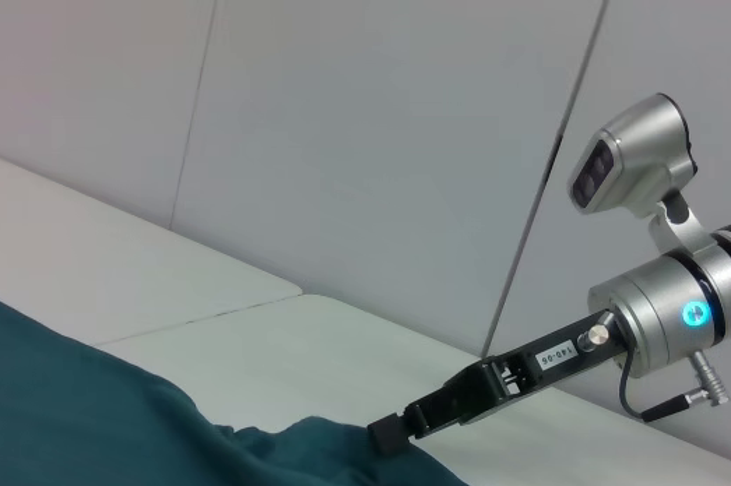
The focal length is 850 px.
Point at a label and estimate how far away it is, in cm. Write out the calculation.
Location: (563, 352)
Endpoints: (538, 364), (574, 347)
Span in pixels = √((574 - 538)² + (364 - 347)²) = 40 px
Actual span ≈ 2.2 cm
Distance from the camera = focal length × actual span / span in pixels = 850 × 2.2 / 40 = 46.8 cm
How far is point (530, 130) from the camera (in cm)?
76.2
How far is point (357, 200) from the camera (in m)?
0.85
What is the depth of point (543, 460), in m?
0.61
